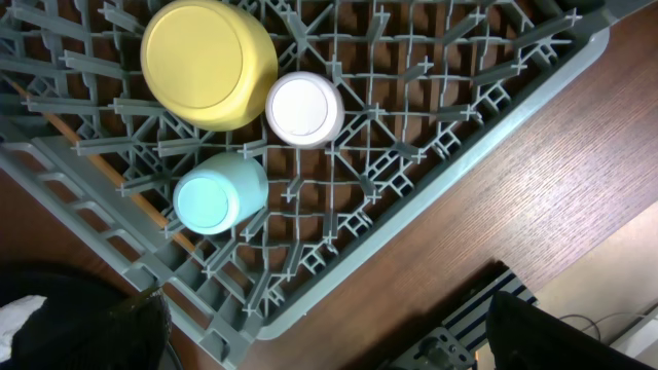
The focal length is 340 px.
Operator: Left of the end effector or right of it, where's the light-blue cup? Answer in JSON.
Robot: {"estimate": "left"}
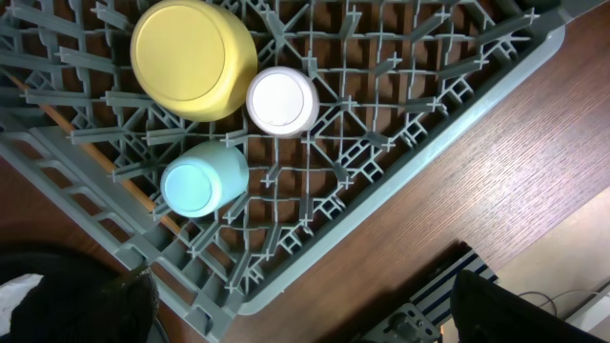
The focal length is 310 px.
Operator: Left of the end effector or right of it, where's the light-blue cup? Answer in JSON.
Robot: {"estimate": "left"}
